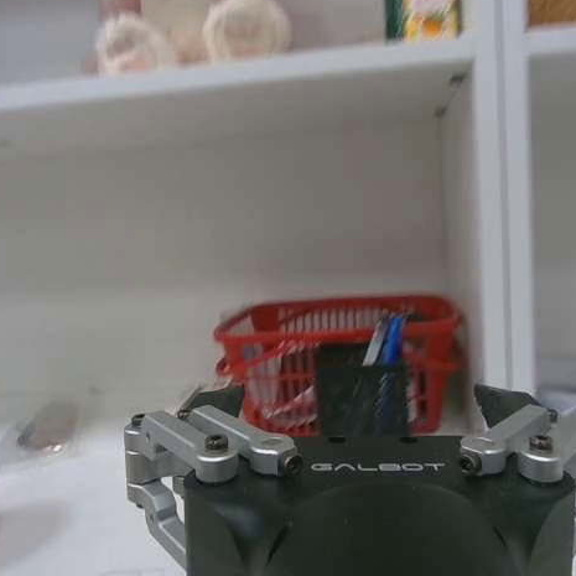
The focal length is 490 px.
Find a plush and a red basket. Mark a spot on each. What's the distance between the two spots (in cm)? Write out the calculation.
Plush: at (248, 30), depth ≈ 40.1 cm
Red basket: at (270, 341), depth ≈ 45.4 cm
Difference in the image plane ≈ 26.5 cm
Depth difference = 45.4 - 40.1 = 5.3 cm
Distance = √(difference in the image plane² + depth difference²) = √(26.5² + 5.3²) = 27.0 cm
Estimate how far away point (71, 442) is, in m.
0.511
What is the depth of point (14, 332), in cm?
68.6
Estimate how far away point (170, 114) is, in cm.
45.4
